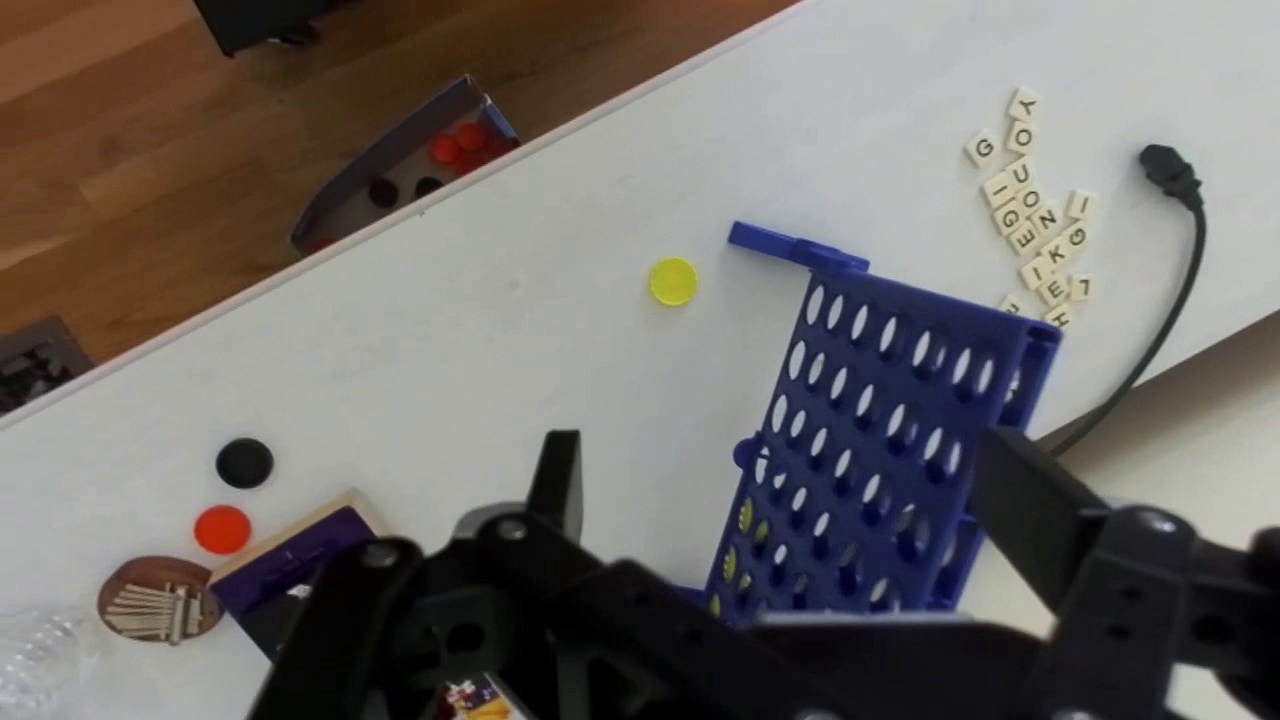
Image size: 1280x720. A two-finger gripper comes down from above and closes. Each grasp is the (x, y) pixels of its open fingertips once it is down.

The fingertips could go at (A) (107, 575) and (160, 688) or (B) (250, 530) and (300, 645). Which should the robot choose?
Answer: B

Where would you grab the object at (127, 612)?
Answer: [[232, 537], [286, 649]]

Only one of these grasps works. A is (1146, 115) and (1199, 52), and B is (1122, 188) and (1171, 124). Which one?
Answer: B

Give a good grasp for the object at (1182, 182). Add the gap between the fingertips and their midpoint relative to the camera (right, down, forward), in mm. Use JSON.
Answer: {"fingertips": [[1153, 213], [1200, 168]], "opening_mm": 43, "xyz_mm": [371, -122, 514]}

